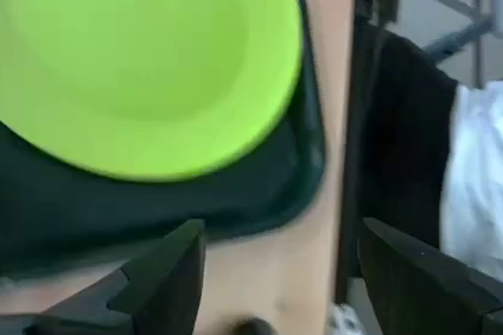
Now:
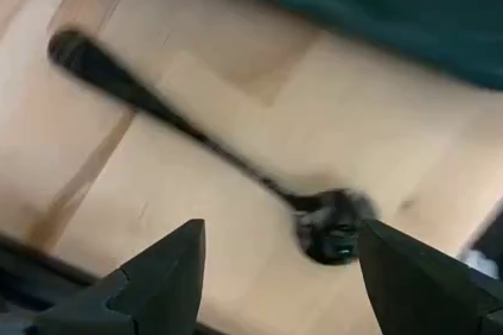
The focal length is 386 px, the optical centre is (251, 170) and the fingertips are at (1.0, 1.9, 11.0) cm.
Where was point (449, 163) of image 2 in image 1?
[287, 271]
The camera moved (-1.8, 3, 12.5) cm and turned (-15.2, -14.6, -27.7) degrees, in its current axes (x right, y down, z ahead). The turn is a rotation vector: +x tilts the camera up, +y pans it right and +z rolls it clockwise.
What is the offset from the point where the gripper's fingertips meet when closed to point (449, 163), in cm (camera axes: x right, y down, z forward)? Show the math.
Match in image 1: (287, 271)
Lens distortion: small
Corrected for the turn = (287, 271) rotated by (15.2, 14.6, 27.7) degrees = (356, 201)
Parallax in x = 356 - 449 = -93 px
Pixels from centre = 356 - 251 = 105 px
Depth = (focal length * move right - pixels from centre * move ahead) / parallax = (386 * (-1.8) - 105 * 12.5) / (-93) = (-694.8 - 1312.5) / (-93) = -2007.3 / (-93) = 21.6 cm
Right of the camera = (x - centre x) * depth / focal length = (449 - 251) * 21.6 / 386 = 11.1 cm
Down from the camera = (y - centre y) * depth / focal length = (163 - 170) * 21.6 / 386 = -0.4 cm
Offset = (right, down, depth) - fingertips = (11.1, -0.4, 21.6) - (1.0, 1.9, 11.0) = (10.1, -2.3, 10.6) cm
Is that point where the fingertips would close? no
